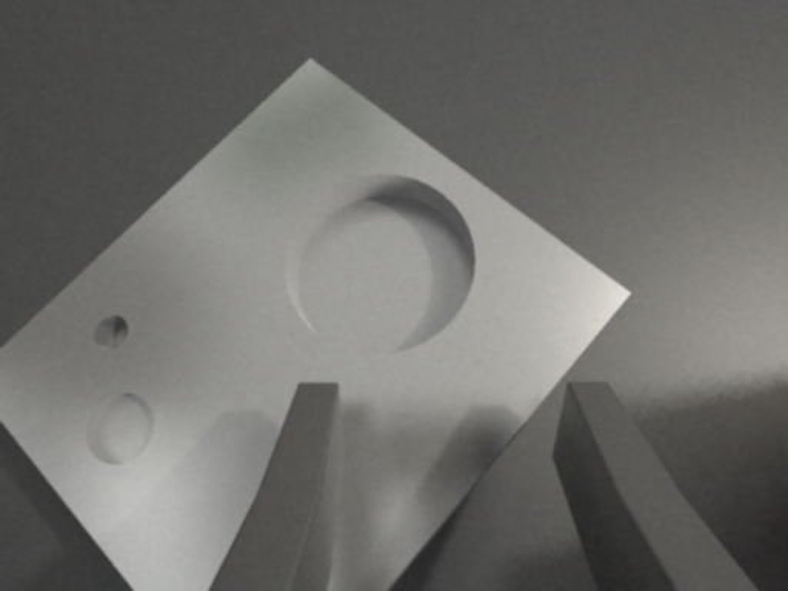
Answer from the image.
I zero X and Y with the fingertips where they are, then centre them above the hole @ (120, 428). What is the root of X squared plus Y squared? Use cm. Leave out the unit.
8.0

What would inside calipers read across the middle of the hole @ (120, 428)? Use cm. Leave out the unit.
1.7

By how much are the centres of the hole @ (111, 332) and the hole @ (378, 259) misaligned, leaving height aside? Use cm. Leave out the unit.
7.2

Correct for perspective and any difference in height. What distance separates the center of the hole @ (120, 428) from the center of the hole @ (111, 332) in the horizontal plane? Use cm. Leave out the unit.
2.5

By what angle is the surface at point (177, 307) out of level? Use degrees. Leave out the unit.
0

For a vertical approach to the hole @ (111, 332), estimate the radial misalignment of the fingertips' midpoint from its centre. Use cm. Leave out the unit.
9.0

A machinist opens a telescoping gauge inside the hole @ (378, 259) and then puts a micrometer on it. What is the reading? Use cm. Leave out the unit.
5.0

